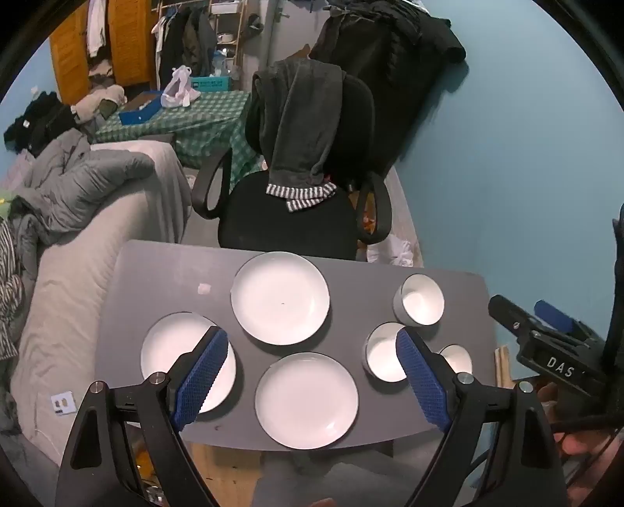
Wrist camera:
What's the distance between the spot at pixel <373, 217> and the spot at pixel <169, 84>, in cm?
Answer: They're about 155.2 cm apart.
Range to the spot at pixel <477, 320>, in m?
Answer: Around 0.478 m.
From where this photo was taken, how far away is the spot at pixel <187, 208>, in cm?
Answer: 115.2 cm from the camera.
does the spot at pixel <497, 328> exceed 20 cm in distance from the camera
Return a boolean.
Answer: True
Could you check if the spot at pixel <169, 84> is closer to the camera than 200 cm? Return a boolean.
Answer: True
